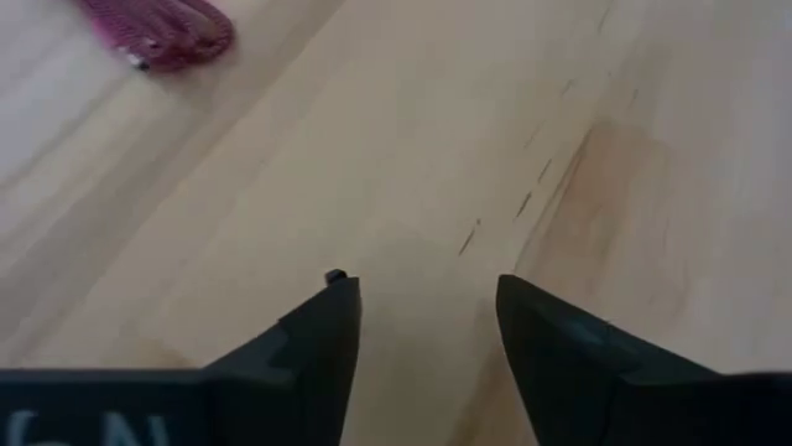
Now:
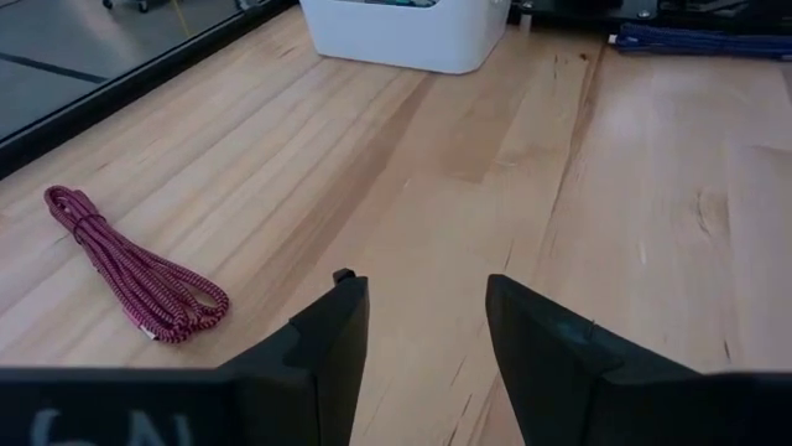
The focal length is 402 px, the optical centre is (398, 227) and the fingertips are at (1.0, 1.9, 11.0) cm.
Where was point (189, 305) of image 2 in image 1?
[184, 30]
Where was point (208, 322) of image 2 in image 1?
[205, 54]
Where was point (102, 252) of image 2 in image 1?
out of view
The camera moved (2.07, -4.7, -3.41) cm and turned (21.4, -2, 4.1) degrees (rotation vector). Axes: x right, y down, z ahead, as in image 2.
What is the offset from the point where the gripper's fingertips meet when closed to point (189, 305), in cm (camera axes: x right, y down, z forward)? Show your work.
Match in image 1: (184, 30)
Lens distortion: small
Corrected for the turn = (184, 30) rotated by (-21.4, 2, -4.1) degrees = (213, 209)
Shift in y = 209 - 305 = -96 px
Pixels from centre = 209 - 227 = -18 px
Depth = (focal length * move down - pixels from centre * move ahead) / shift = (402 * (-4.7) - (-18) * (-3.41)) / (-96) = (-1889.4 - 61.38) / (-96) = -1950.78 / (-96) = 20.3 cm
Right of the camera = (x - centre x) * depth / focal length = (189 - 398) * 20.3 / 402 = -10.6 cm
Down from the camera = (y - centre y) * depth / focal length = (305 - 227) * 20.3 / 402 = 3.9 cm
Offset = (right, down, depth) - fingertips = (-10.6, 3.9, 20.3) - (1.0, 1.9, 11.0) = (-11.6, 2.0, 9.3) cm
Would the fingertips close on that exact spot? no
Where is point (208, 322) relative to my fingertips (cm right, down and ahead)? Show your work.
Match in image 1: (205, 54)
Lens distortion: small
Corrected for the turn = (205, 54) rotated by (-21.4, 2, -4.1) degrees = (230, 227)
Shift in y = 227 - 322 = -95 px
Pixels from centre = 227 - 227 = 0 px
Depth = (focal length * move down - pixels from centre * move ahead) / shift = (402 * (-4.7) - 0 * (-3.41)) / (-95) = (-1889.4 - 0) / (-95) = -1889.4 / (-95) = 19.9 cm
Right of the camera = (x - centre x) * depth / focal length = (208 - 398) * 19.9 / 402 = -9.4 cm
Down from the camera = (y - centre y) * depth / focal length = (322 - 227) * 19.9 / 402 = 4.7 cm
Offset = (right, down, depth) - fingertips = (-9.4, 4.7, 19.9) - (1.0, 1.9, 11.0) = (-10.4, 2.8, 8.9) cm
Would the fingertips close on that exact spot? no
